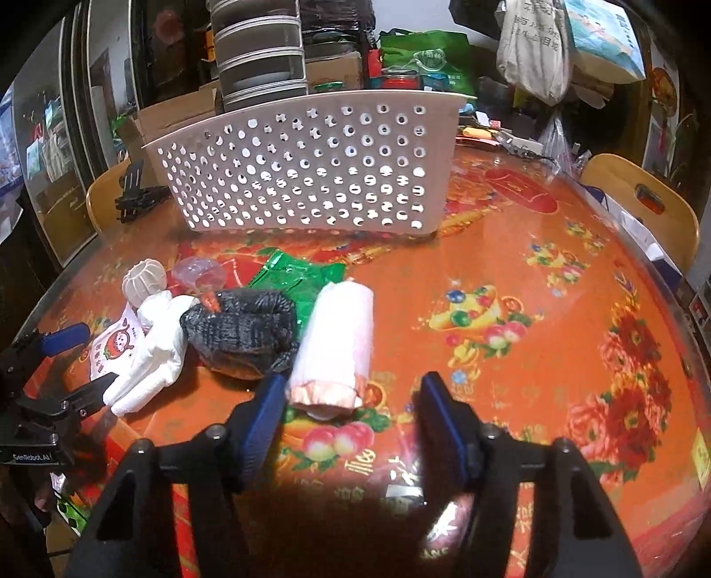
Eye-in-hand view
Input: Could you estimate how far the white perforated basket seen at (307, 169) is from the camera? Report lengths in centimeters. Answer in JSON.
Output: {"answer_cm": 17.9}
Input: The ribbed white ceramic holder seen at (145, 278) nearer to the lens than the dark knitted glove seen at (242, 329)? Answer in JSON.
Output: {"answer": false}
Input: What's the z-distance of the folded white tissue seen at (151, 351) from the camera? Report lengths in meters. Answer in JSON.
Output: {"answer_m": 0.110}
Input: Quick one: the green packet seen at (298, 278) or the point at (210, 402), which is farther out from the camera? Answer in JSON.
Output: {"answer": "green packet seen at (298, 278)"}
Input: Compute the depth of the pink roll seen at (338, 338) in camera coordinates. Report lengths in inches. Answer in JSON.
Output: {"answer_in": 4.8}
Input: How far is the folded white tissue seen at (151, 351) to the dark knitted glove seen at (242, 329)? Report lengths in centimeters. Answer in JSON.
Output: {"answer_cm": 5.5}
